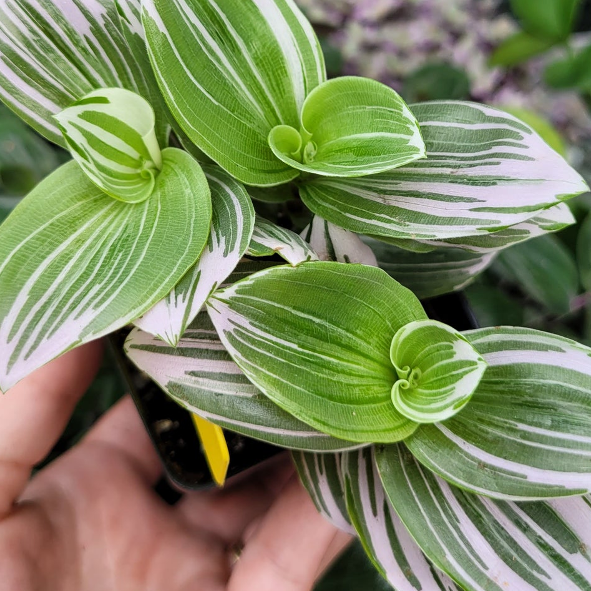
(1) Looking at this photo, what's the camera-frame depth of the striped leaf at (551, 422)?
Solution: I'd say 19.7 cm.
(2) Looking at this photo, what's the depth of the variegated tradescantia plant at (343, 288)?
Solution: I'd say 19.6 cm.
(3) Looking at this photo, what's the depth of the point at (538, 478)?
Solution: I'd say 19.3 cm.
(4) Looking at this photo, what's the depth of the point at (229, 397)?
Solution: I'd say 20.2 cm.
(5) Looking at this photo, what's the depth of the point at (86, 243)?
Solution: I'd say 20.2 cm.
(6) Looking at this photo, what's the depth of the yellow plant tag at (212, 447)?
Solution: I'd say 22.6 cm.
